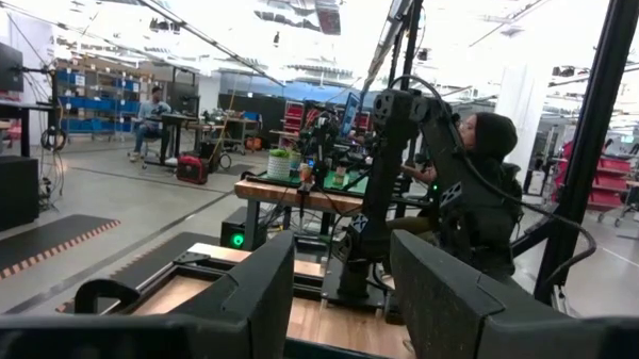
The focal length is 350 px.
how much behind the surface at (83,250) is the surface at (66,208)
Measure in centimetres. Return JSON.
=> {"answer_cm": 88}
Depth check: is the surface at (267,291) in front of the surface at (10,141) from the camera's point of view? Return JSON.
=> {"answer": true}
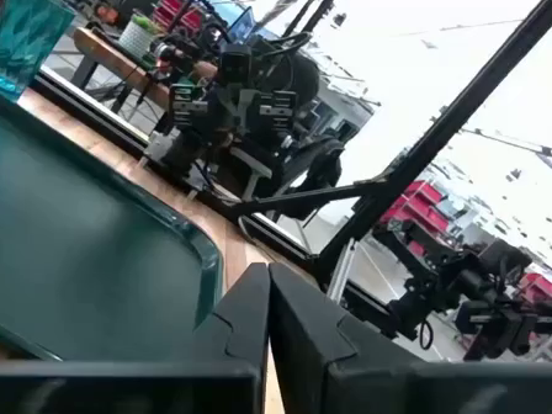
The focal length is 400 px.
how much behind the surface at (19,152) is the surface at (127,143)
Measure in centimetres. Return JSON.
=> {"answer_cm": 27}
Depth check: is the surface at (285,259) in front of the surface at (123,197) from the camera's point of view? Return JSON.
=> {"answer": false}
